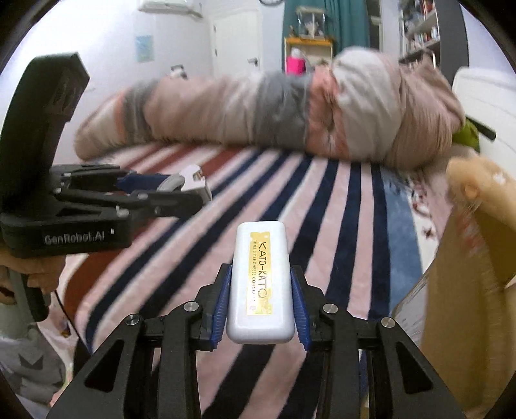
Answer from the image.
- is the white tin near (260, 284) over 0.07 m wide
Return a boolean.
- false
